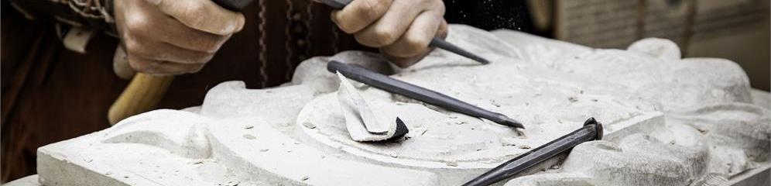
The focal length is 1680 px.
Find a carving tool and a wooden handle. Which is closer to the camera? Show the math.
Carving tool: at (418, 93), depth ≈ 146.3 cm
Wooden handle: at (139, 96), depth ≈ 166.4 cm
Compare the depths: 146.3 < 166.4
Closer: carving tool
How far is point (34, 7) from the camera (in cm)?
170.8
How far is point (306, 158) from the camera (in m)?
1.318
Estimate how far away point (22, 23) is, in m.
1.777
